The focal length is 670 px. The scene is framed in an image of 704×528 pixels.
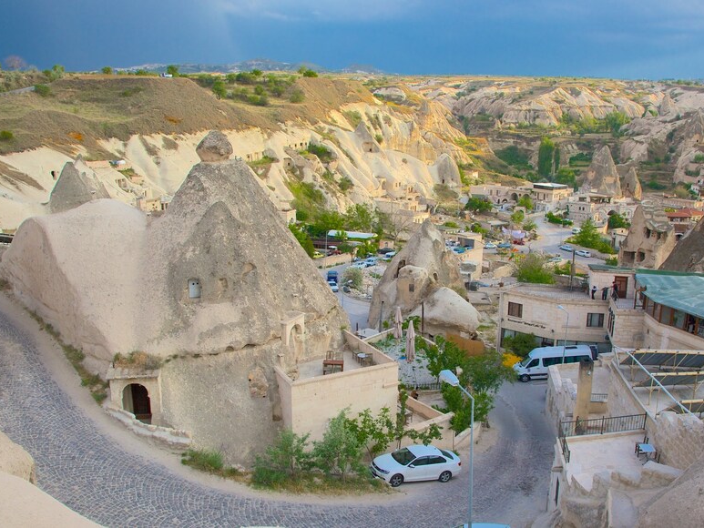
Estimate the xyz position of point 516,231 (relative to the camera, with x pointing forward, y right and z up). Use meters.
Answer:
(67.29, 16.79, 3.29)

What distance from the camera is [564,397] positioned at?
827 inches

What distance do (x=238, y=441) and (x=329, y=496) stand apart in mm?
3797

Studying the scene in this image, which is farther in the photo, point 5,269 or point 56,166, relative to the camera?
point 56,166

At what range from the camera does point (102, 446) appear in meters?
16.4

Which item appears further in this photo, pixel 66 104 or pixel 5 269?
pixel 66 104

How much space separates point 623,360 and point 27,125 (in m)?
52.3

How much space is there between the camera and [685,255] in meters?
30.1

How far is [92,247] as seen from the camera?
20375 millimetres

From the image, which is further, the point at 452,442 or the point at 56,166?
the point at 56,166

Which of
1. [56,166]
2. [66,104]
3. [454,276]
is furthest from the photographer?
[66,104]

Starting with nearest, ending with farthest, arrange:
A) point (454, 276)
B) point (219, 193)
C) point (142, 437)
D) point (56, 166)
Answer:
point (142, 437) → point (219, 193) → point (454, 276) → point (56, 166)

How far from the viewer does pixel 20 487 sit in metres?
10.7

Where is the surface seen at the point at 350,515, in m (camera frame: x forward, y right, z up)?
(15.51, -0.04, -5.85)

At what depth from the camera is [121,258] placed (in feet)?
66.7

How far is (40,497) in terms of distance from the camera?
1076cm

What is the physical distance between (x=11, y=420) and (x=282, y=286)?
27.6ft

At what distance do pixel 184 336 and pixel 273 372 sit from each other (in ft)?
9.08

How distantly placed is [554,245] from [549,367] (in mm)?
42149

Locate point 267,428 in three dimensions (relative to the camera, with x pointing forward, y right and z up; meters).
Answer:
(19.26, -2.42, -4.72)

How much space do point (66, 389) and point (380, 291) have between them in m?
15.8

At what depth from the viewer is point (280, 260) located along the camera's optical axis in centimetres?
2191

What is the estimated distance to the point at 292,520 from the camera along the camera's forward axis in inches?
588
